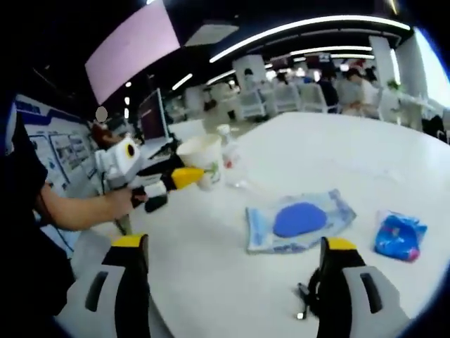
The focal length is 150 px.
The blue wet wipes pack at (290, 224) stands 23mm high.
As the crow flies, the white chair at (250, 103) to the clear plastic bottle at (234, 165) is 2732mm.
